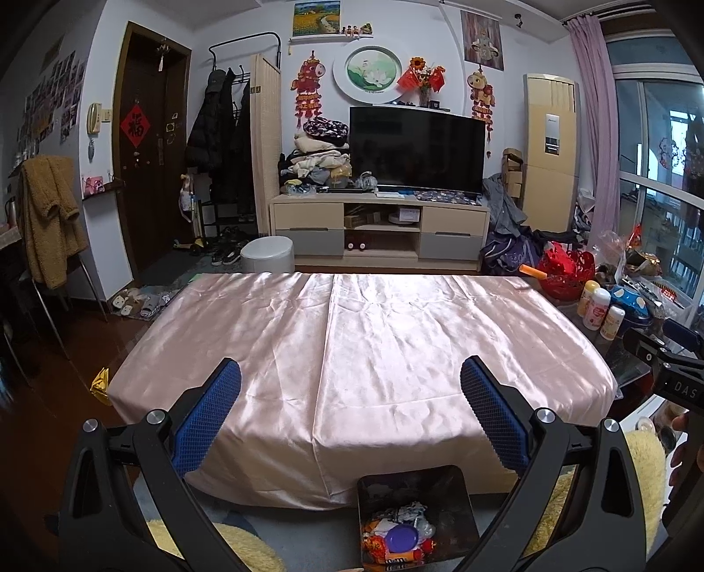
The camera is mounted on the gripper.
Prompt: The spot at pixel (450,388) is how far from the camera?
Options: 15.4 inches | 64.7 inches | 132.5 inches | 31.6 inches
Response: 15.4 inches

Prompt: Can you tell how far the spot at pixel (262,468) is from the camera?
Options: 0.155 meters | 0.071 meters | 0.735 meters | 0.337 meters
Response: 0.337 meters

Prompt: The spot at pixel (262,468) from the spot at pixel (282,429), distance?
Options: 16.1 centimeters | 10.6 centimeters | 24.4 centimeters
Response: 10.6 centimeters

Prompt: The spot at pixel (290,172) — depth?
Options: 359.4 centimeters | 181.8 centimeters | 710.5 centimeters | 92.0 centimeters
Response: 181.8 centimeters

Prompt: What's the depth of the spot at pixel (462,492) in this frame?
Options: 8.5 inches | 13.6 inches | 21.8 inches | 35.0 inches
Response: 13.6 inches

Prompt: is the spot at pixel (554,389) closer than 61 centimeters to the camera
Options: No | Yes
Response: Yes

